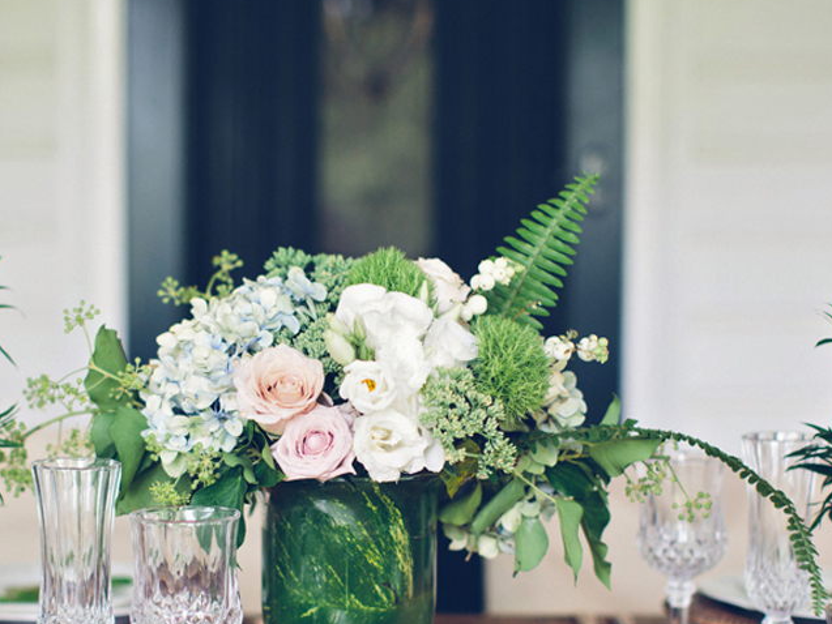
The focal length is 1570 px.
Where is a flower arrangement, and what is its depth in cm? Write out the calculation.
Location: (383, 393)
Endpoints: (37, 380), (788, 504)
Size in the image = √((788 − 37)² + (504 − 380)²) = 761 px
Real size ≈ 51.9 cm
Distance from the camera = focal length × real size ÷ size in the image = 1570 × 51.9 ÷ 761 = 107.1 cm
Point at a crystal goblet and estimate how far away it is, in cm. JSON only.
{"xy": [76, 573], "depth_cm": 105.2}
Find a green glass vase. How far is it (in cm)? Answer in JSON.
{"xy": [349, 602], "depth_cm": 108.2}
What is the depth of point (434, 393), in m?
1.031
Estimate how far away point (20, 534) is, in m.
1.700
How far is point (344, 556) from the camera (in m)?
1.082
